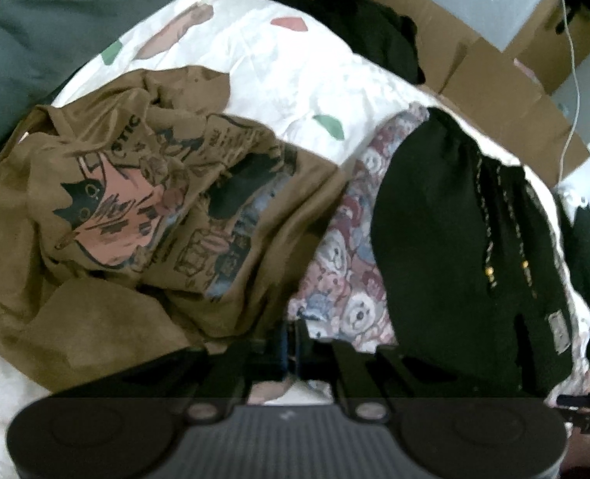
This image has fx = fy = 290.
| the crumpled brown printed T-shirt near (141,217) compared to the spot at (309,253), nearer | the crumpled brown printed T-shirt near (141,217) |
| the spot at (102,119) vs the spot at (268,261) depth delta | 3.2 centimeters |
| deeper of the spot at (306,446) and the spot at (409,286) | the spot at (409,286) |
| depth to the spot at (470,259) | 33.1 centimeters |
